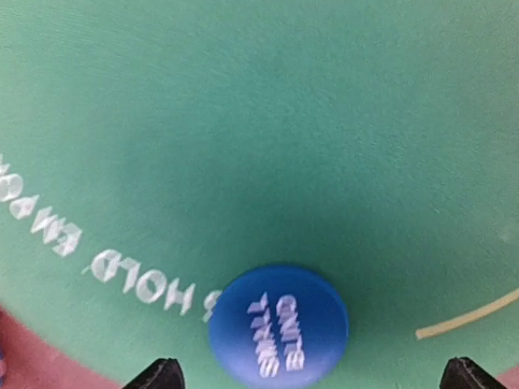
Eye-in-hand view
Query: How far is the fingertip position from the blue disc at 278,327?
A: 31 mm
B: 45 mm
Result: A
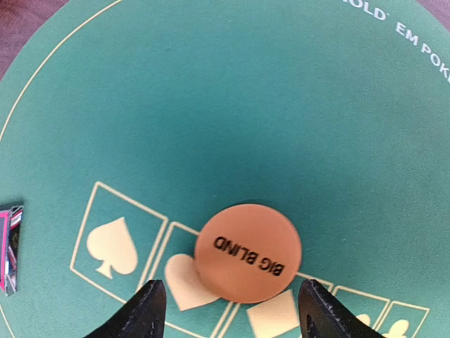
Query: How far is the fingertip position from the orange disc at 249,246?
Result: 24 mm
